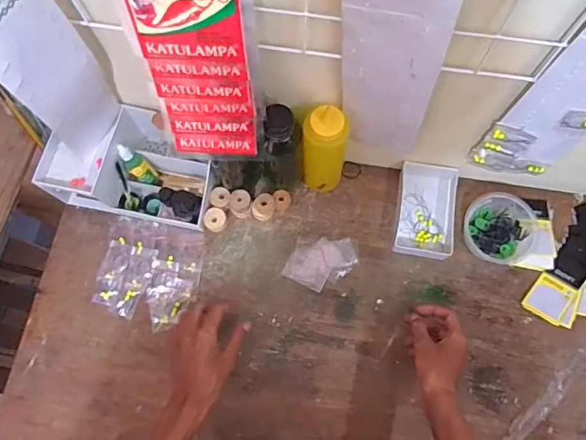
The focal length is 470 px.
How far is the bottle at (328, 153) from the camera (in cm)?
65.8
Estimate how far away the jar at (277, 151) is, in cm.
66.0
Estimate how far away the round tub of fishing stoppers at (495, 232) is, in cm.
69.7
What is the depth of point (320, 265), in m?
0.710
